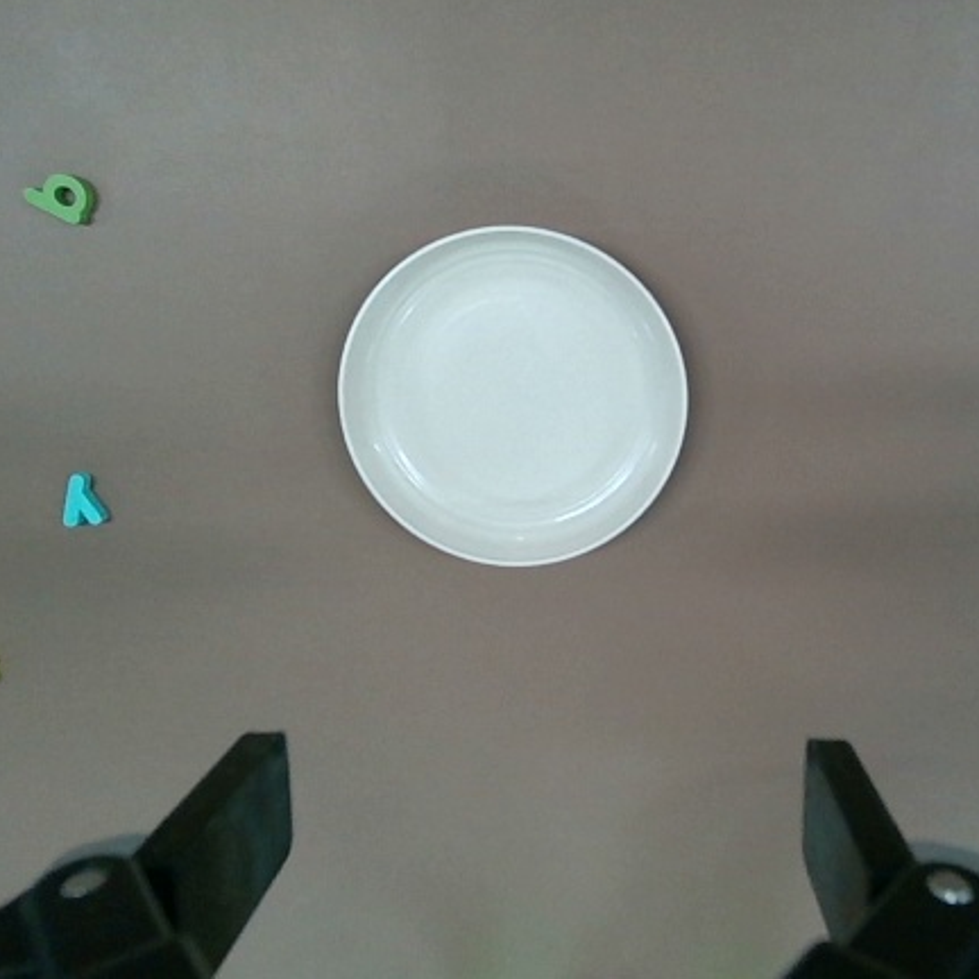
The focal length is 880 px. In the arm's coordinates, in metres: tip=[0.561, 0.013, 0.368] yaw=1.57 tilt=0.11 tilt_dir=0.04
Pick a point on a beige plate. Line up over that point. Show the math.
Beige plate: pixel (513, 393)
Where the gripper would land: (585, 398)
Error right in the image ≈ -0.042 m
Error up in the image ≈ 0.004 m
Image right, in the arm's axes = (cos(yaw), sin(yaw)) = (cos(1.57), sin(1.57)) = (0.001, 1.000)
Image up, in the arm's axes = (-sin(yaw), cos(yaw)) = (-1.000, 0.001)
Move = error right × image right + error up × image up = -0.042 × (0.001, 1.000) + 0.004 × (-1.000, 0.001) = (-0.004, -0.042) m
New position = tip + move = (0.561, 0.013) + (-0.004, -0.042) = (0.557, -0.029) m
Distance to move = √((-0.004)² + (-0.042)²) = 0.042 m
Lined up to begin with (within 0.02 m)? 0.042 ≥ 0.02, so no
